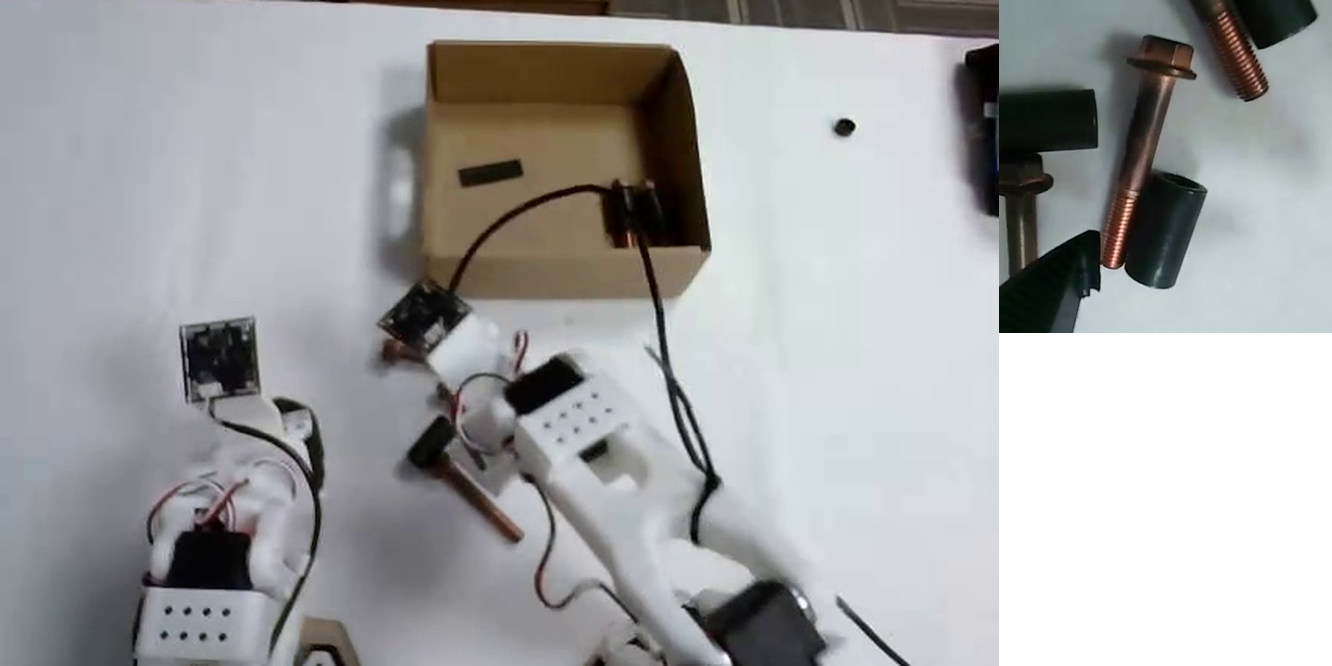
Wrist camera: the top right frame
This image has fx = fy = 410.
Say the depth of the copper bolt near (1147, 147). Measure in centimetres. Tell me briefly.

Around 12.5 cm.

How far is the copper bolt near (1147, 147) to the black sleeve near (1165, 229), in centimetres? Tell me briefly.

It's about 2.6 cm.

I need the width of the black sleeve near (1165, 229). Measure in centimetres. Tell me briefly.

Around 1.8 cm, I'd say.

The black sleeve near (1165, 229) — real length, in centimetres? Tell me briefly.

I'd put the black sleeve near (1165, 229) at 3.7 cm.

